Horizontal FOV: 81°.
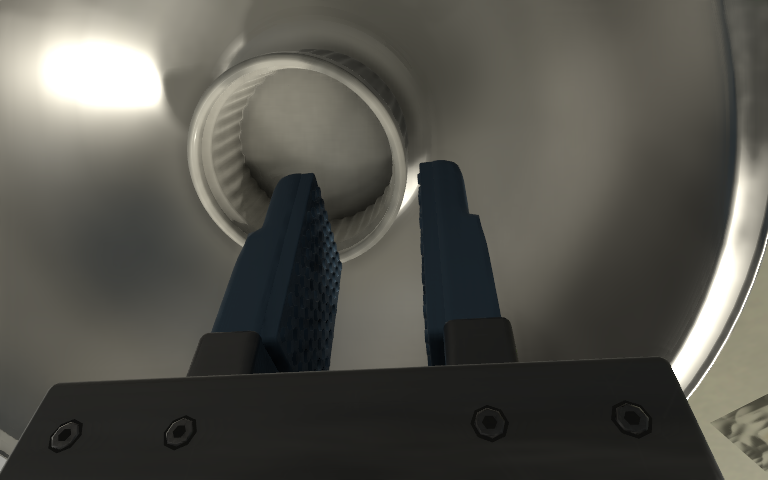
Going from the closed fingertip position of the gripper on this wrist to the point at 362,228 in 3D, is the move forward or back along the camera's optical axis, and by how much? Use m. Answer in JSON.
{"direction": "forward", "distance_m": 0.073}

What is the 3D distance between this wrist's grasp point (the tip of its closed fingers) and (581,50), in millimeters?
80

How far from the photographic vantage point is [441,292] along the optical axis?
0.280ft

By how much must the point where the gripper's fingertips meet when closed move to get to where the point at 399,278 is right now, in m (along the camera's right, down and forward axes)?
(0.010, 0.026, 0.103)

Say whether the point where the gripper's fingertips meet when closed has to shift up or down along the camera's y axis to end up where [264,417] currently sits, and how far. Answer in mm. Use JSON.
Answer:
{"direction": "down", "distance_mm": 31}

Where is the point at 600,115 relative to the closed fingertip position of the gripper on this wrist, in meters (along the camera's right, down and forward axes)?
(0.069, -0.033, 0.010)

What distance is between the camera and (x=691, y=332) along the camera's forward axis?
11.3 cm

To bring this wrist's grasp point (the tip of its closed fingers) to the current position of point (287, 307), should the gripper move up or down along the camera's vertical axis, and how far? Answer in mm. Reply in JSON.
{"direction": "down", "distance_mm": 19}

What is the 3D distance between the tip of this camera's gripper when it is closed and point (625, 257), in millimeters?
78

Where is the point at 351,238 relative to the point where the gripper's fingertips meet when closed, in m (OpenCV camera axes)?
(-0.012, 0.005, 0.072)

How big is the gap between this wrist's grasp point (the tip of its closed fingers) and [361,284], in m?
0.114

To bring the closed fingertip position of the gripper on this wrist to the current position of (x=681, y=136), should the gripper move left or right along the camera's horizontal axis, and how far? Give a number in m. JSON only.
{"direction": "right", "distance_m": 0.073}

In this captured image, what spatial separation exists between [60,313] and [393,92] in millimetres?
176

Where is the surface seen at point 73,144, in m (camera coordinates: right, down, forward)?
(-0.134, -0.041, 0.196)

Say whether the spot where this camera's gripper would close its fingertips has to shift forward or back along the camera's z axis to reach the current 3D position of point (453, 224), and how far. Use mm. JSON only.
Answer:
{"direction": "back", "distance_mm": 34}

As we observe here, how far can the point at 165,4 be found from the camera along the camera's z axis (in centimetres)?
18.3

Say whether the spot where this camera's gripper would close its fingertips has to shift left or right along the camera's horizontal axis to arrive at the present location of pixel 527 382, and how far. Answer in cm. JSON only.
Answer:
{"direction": "right", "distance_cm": 2.2}

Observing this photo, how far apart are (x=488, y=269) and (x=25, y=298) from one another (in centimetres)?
19.5

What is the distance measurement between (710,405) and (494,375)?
288mm

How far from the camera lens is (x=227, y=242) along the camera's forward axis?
0.242m
